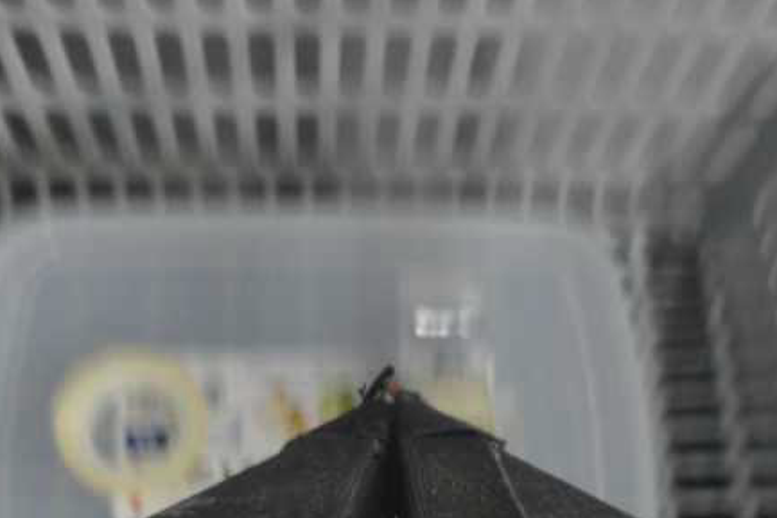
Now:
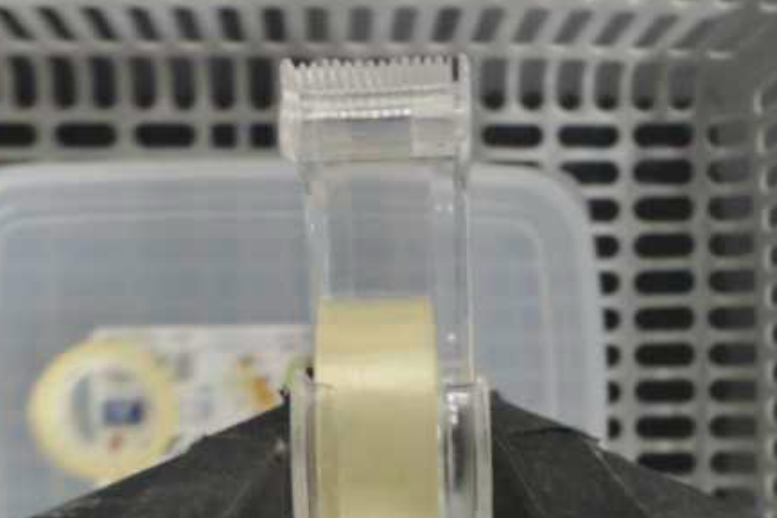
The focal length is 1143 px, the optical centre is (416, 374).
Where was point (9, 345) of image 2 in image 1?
[35, 372]
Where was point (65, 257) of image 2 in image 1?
[99, 290]
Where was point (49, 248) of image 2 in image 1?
[83, 281]
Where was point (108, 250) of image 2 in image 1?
[142, 283]
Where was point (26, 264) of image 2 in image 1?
[58, 296]
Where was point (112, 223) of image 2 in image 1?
[147, 259]
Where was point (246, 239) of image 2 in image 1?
[281, 275]
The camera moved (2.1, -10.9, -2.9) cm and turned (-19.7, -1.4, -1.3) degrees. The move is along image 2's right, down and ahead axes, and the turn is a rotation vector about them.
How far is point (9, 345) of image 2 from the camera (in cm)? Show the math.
Match in image 1: (35, 372)
Lens distortion: small
Corrected for the turn = (35, 372) rotated by (19.7, 1.4, 1.3) degrees = (48, -45)
Disparity in y = -45 − 345 = -390 px
Pixels from centre = -45 − 374 = -419 px
Depth = (focal length × move down − pixels from centre × move ahead) ÷ disparity = (1143 × (-10.9) − (-419) × (-2.9)) ÷ (-390) = (-12458.7 − 1215.1) ÷ (-390) = -13673.8 ÷ (-390) = 35.1 cm
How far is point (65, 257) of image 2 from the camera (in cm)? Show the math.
Match in image 1: (99, 290)
Lens distortion: small
Corrected for the turn = (99, 290) rotated by (19.7, 1.4, 1.3) degrees = (108, -138)
Disparity in y = -138 − 257 = -395 px
Pixels from centre = -138 − 374 = -512 px
Depth = (focal length × move down − pixels from centre × move ahead) ÷ disparity = (1143 × (-10.9) − (-512) × (-2.9)) ÷ (-395) = (-12458.7 − 1484.8) ÷ (-395) = -13943.5 ÷ (-395) = 35.3 cm
